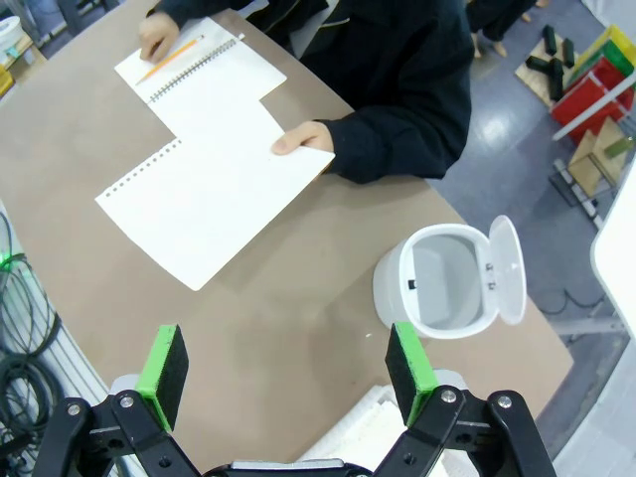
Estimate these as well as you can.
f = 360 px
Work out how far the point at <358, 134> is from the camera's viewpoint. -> That's 18 in.
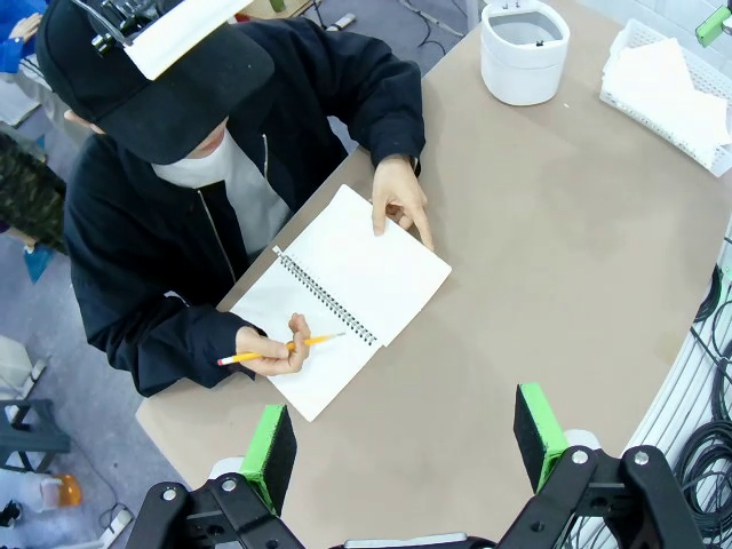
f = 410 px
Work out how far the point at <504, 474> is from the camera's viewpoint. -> That's 19 in.
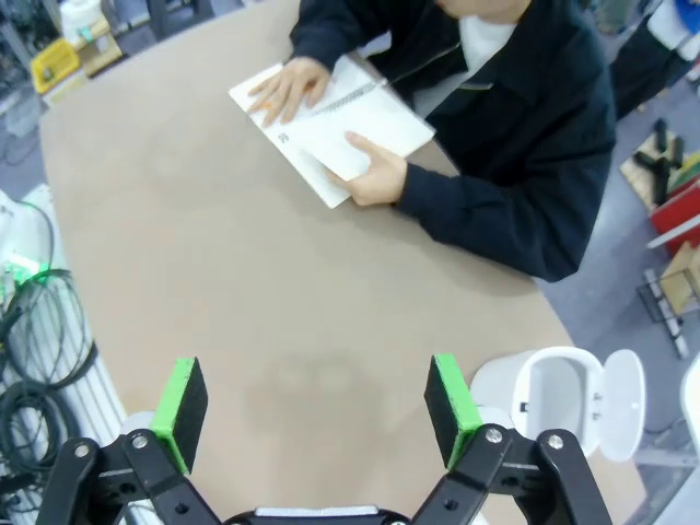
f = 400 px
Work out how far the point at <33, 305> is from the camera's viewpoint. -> That's 24 in.
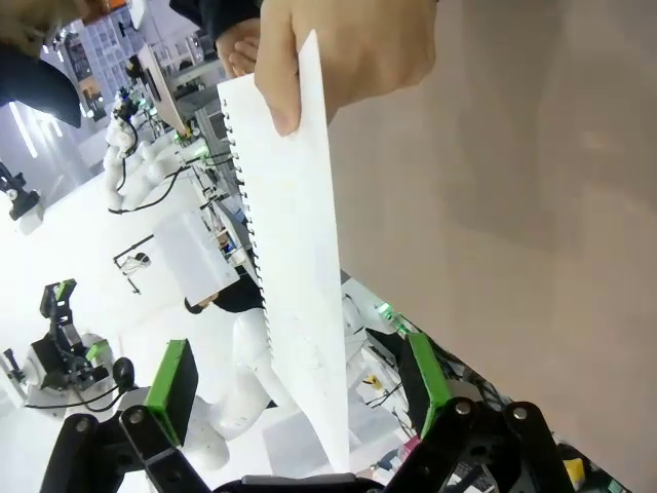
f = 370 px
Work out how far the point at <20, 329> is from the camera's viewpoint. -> That's 100 in.
